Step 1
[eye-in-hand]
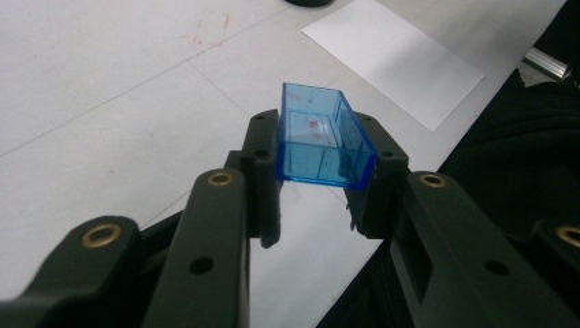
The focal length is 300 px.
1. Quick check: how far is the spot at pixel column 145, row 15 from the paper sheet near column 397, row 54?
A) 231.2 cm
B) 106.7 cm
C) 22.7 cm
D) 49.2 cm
C)
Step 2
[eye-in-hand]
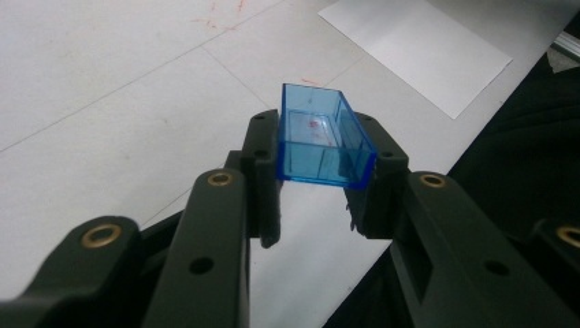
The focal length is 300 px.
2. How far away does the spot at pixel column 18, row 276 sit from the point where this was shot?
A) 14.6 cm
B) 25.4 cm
A)
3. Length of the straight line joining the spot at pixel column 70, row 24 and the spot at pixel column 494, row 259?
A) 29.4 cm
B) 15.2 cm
A)
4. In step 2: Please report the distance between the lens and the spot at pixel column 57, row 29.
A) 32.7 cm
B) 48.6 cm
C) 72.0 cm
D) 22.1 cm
D)
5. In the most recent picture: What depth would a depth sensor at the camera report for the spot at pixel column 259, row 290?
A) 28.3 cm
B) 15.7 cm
B)
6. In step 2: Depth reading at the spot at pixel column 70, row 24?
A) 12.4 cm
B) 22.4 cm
B)
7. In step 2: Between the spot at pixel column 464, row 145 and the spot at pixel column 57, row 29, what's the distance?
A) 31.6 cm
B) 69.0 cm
A)
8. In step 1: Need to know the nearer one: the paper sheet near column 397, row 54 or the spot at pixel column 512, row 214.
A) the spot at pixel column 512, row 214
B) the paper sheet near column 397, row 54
A)
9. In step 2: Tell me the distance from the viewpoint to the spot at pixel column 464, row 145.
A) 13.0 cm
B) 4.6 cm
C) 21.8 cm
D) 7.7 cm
C)
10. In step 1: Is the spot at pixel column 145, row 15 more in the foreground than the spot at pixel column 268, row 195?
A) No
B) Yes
A)
